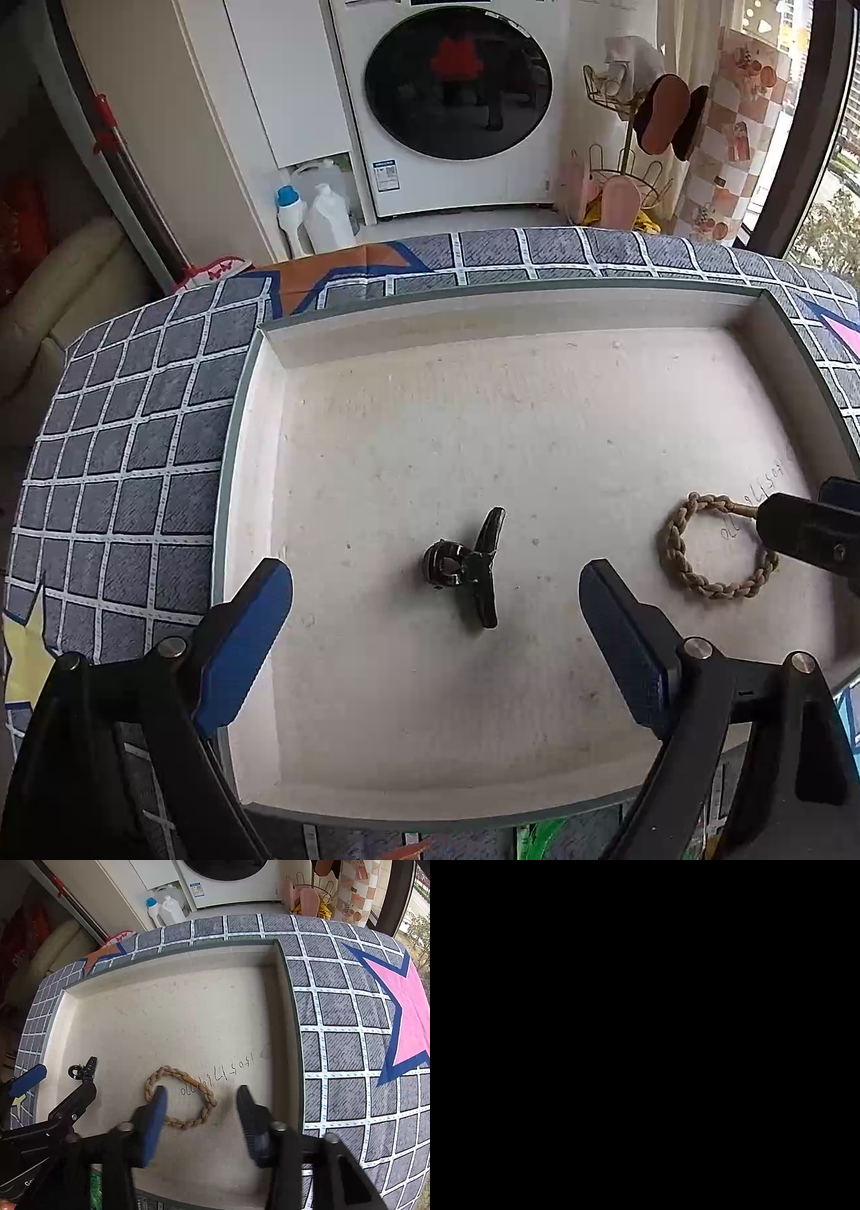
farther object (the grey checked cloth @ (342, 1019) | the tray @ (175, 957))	tray
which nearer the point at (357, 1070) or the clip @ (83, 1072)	point at (357, 1070)
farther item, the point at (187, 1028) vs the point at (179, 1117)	point at (187, 1028)
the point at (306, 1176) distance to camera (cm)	10.3
